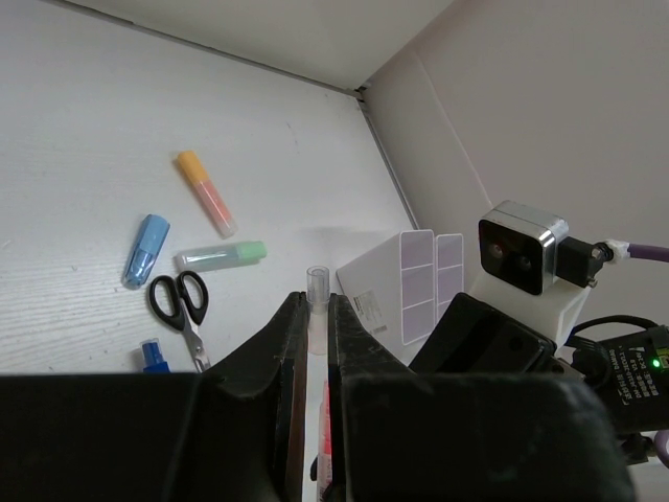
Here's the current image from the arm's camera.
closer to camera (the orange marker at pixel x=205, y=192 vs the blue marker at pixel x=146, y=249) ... blue marker
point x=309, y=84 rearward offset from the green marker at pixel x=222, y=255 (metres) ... 0.323
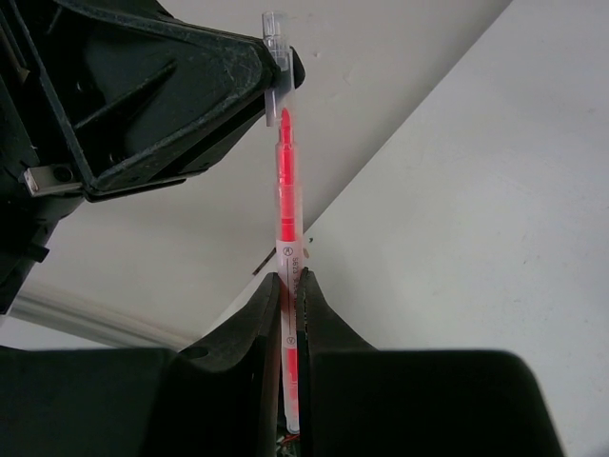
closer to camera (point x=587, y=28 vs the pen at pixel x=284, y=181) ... pen at pixel x=284, y=181
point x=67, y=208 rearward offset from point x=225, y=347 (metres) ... 0.147
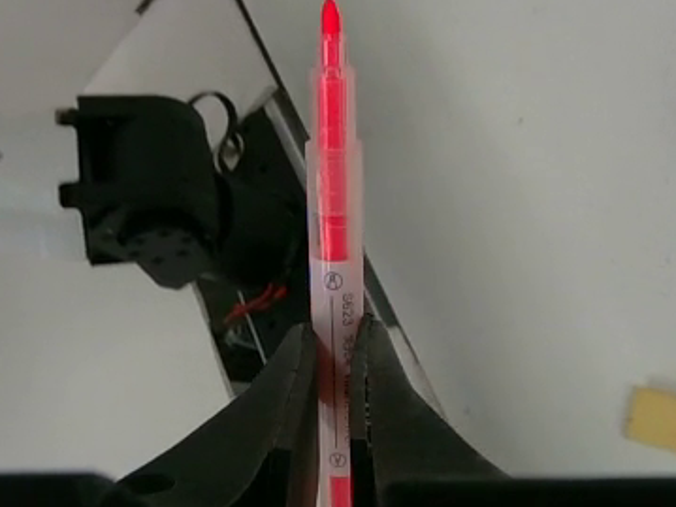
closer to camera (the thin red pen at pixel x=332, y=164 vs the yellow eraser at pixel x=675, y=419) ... thin red pen
